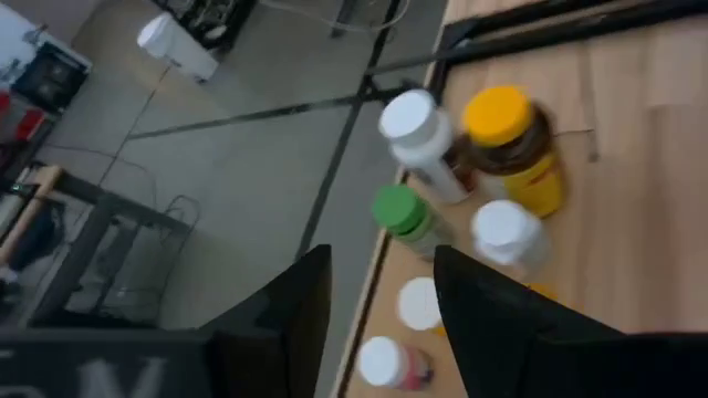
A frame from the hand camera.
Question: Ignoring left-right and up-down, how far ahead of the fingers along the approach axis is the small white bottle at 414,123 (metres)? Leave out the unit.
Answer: 0.223

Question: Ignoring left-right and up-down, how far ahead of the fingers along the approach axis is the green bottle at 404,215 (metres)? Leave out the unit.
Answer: 0.199

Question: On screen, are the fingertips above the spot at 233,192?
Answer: no

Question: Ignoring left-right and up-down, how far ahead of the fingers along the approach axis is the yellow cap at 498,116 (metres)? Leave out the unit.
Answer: 0.174

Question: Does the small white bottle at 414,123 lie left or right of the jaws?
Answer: right

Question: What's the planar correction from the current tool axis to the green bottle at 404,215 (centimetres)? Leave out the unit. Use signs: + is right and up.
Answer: 3.2, -6.4

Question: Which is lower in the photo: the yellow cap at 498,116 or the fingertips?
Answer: the fingertips

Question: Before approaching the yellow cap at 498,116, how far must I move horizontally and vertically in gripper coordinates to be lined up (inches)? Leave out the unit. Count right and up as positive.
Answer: 3.7, 1.0

